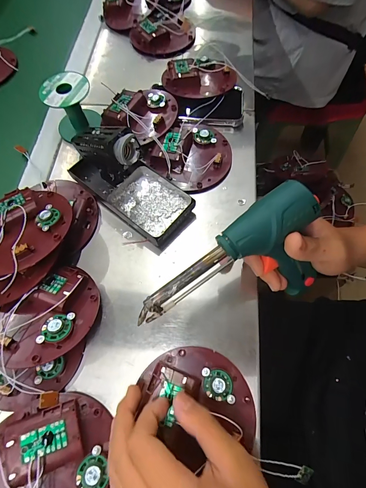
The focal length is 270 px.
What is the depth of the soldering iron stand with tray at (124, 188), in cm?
32.1
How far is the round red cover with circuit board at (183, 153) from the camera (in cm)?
38.7
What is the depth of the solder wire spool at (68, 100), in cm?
40.3
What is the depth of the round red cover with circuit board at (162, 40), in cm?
50.0
